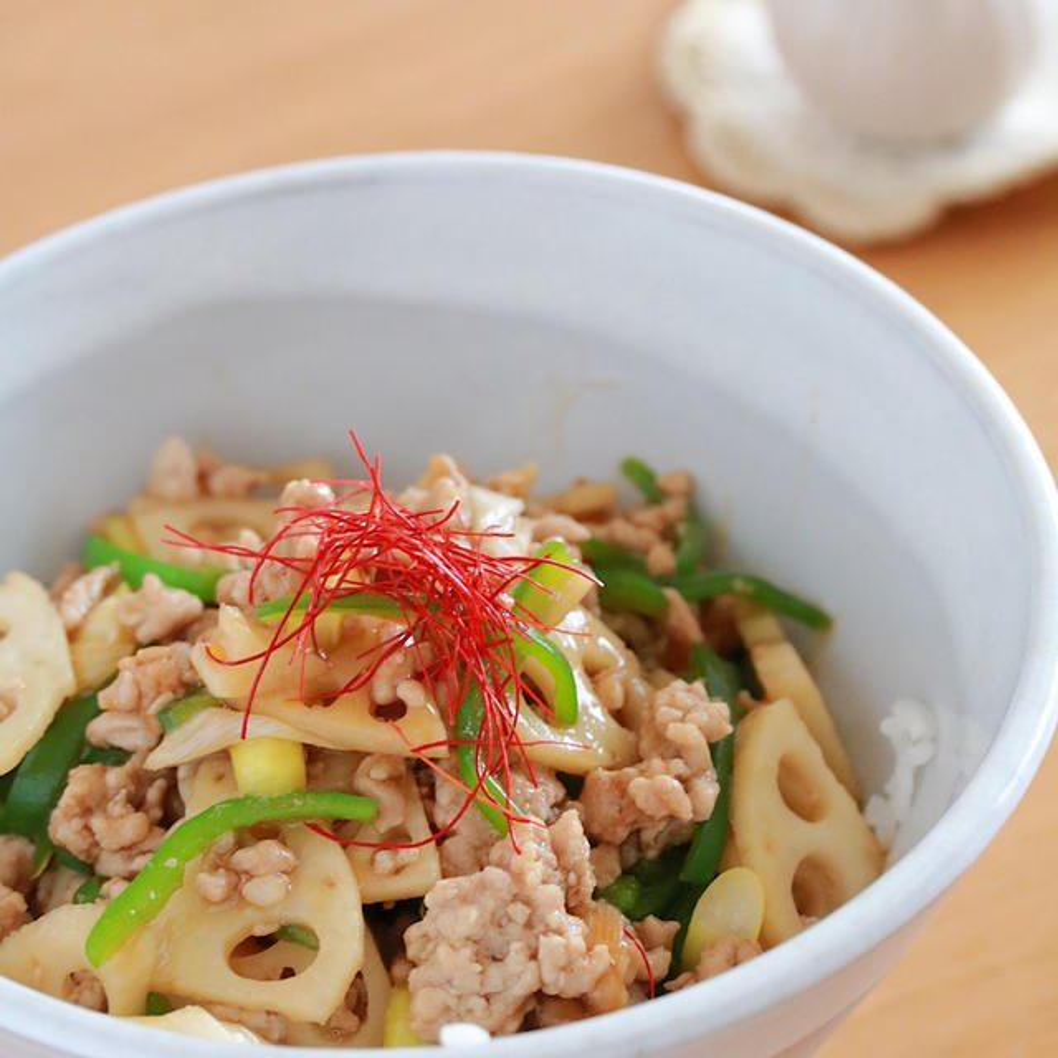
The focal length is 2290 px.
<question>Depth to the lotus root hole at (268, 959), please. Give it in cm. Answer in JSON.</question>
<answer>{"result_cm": 29.2}</answer>
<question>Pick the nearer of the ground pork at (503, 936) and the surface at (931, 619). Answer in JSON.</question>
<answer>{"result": "ground pork at (503, 936)"}</answer>
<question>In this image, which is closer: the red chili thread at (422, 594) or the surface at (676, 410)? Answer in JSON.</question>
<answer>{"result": "red chili thread at (422, 594)"}</answer>
